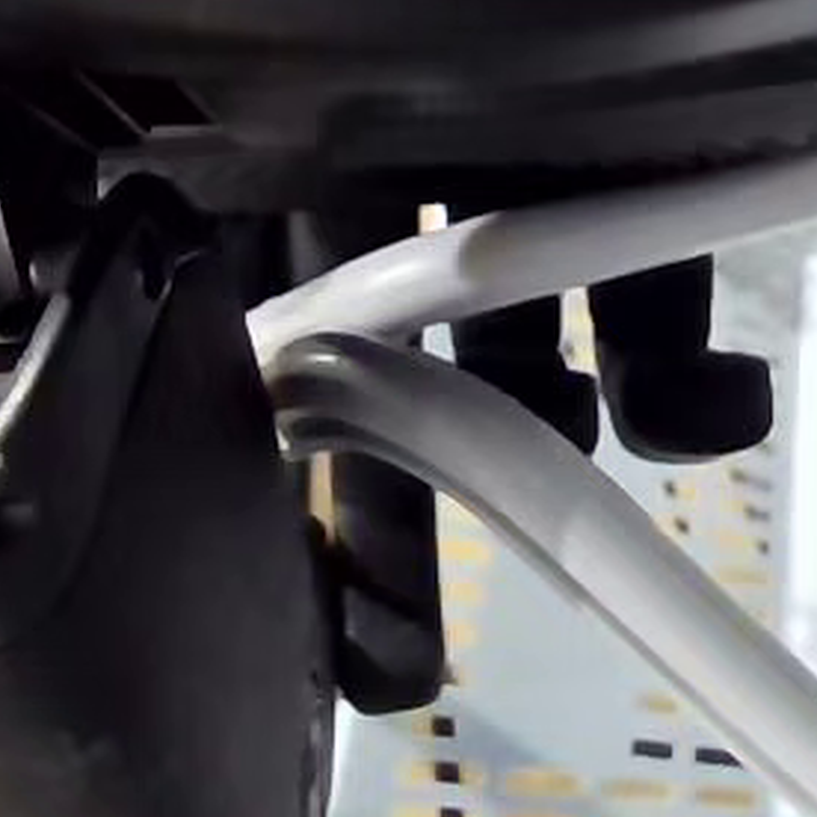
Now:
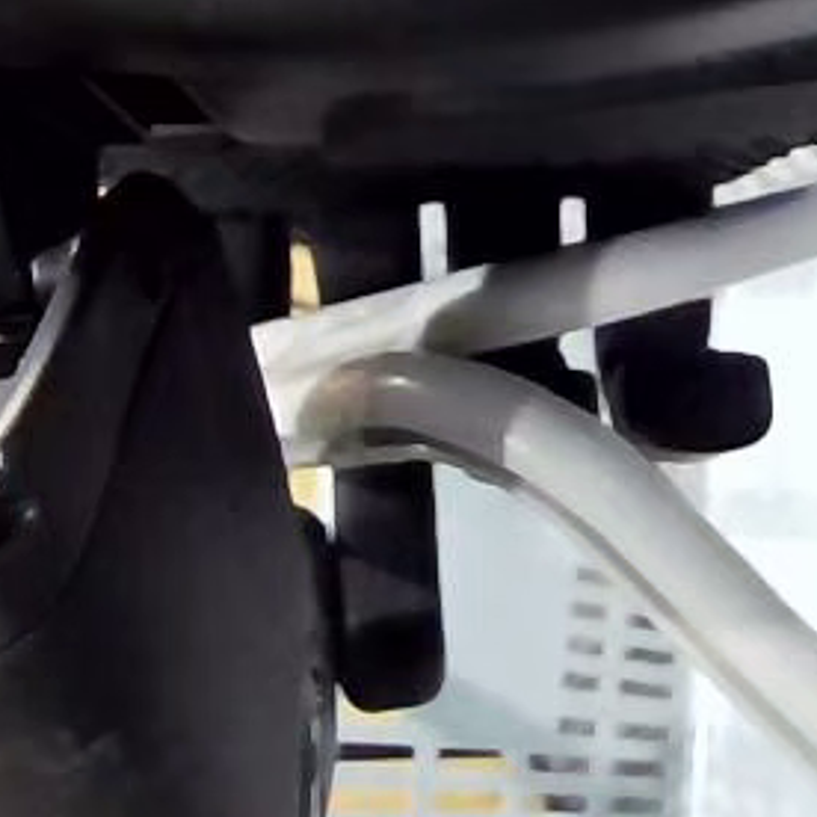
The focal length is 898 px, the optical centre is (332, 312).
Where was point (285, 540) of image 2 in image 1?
on the gripper
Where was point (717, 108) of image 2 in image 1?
on the gripper
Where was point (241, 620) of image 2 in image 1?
on the gripper
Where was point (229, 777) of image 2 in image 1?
on the gripper
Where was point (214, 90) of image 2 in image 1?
on the gripper
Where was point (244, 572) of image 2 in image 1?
on the gripper
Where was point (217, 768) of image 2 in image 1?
on the gripper
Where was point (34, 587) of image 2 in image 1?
on the gripper
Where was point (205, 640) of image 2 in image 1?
on the gripper
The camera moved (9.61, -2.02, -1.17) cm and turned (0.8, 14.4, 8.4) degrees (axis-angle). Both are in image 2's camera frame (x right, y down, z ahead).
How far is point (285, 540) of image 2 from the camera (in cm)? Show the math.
Same point in image 1: it moves with the camera, so can't triangulate
Estimated depth ≈ 8.0 cm
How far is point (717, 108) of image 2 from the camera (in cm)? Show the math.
Same point in image 1: it moves with the camera, so can't triangulate
Estimated depth ≈ 6.2 cm
